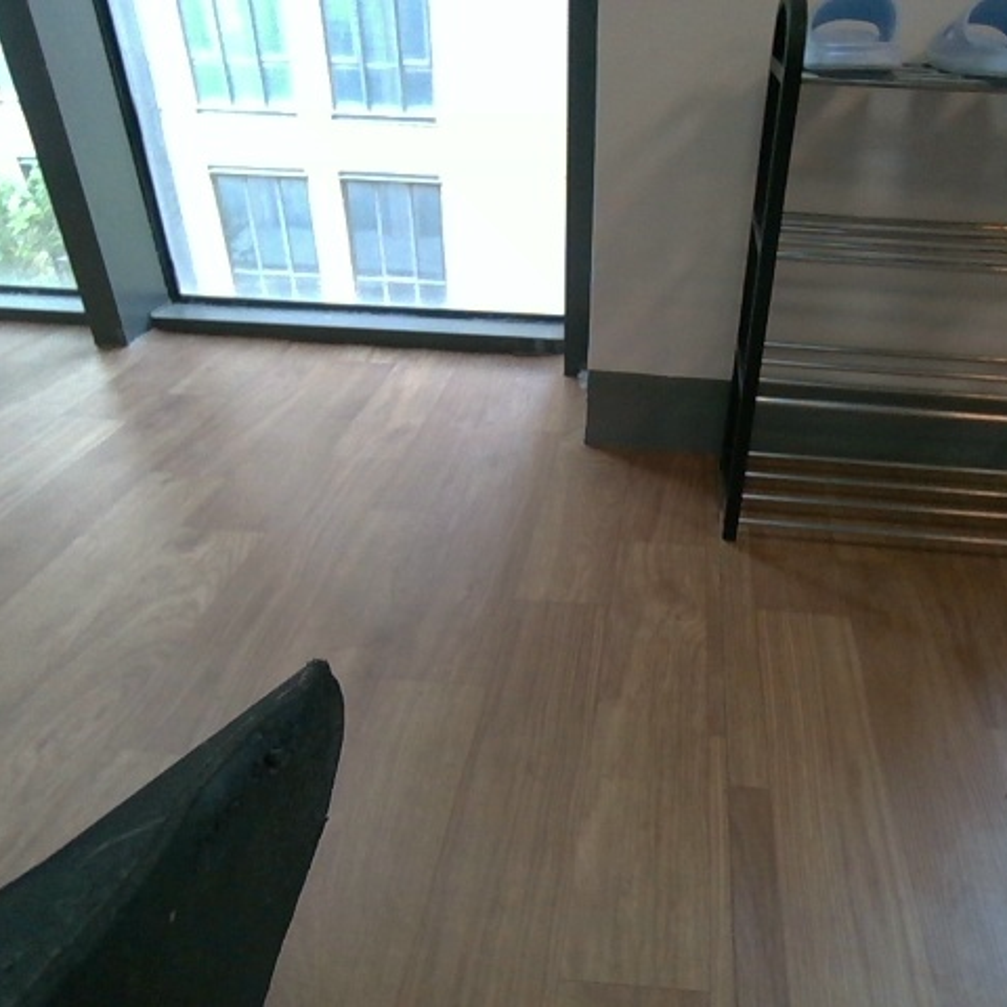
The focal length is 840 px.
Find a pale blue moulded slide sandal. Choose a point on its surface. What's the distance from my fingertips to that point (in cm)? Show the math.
Where the fingertips would meet: at (671, 692), depth ≈ 10.2 cm
Pale blue moulded slide sandal: at (854, 32), depth ≈ 82.2 cm
Ahead = object depth - fingertip depth = 82.2 - 10.2 = 72.0 cm
Right of the fingertips ≈ 24.6 cm
Down from the fingertips ≈ -50.0 cm
Total distance = √(ahead² + right² + down²) = √(72.0² + 24.6² + (-50.0)²) = 91.0 cm
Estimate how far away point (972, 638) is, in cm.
95.4
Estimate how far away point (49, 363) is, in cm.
154.2
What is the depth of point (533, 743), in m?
0.818
